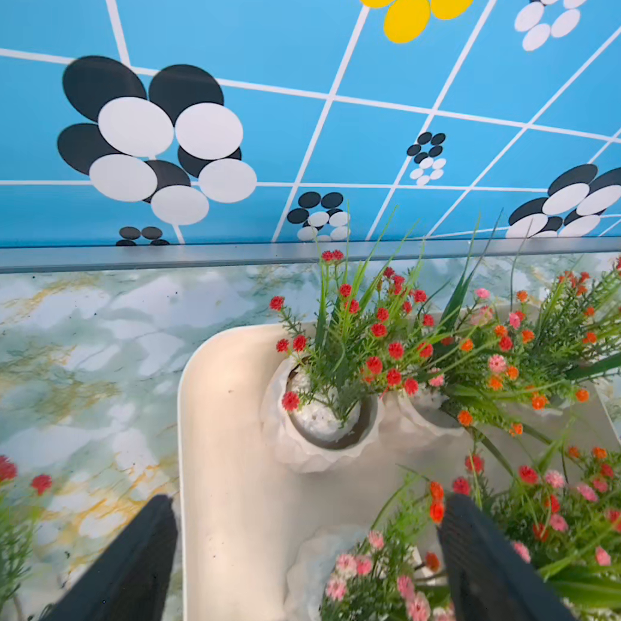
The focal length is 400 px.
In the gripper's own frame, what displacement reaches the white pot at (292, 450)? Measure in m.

In the gripper's frame, the offset from the fingertips to the white pot at (292, 450) is 0.006 m to the left, 0.155 m down and 0.161 m forward.

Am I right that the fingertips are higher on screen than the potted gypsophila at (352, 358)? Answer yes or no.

No.

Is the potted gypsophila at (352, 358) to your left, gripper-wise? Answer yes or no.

no

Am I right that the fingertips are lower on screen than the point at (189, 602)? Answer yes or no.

No.

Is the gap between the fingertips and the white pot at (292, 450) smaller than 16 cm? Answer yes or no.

no

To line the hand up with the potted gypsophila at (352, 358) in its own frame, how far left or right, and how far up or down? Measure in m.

Move the gripper 0.034 m to the right and 0.067 m down.

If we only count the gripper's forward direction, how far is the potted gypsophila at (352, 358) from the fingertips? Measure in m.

That'd be 0.152 m.

